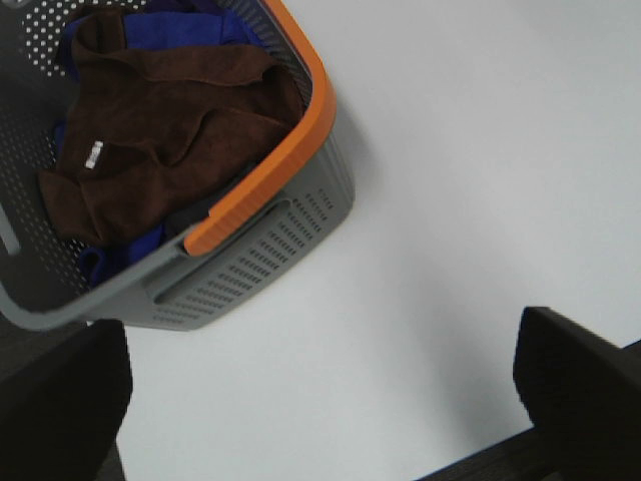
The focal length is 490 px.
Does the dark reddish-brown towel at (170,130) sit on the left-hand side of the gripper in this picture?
Yes.
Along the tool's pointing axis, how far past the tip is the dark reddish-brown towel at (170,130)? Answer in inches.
Approx. 14.9 inches.
